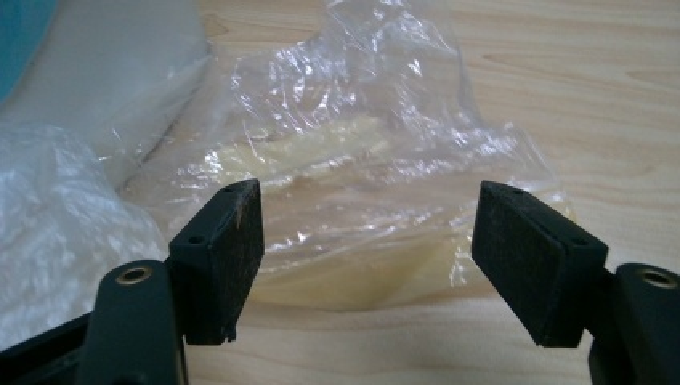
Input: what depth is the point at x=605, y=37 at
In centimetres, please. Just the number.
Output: 20.2
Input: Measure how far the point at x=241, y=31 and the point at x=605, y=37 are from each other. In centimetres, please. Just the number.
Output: 22.8
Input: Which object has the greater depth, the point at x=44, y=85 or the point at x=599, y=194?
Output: point at x=599, y=194
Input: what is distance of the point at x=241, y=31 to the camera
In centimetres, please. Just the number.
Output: 24.2
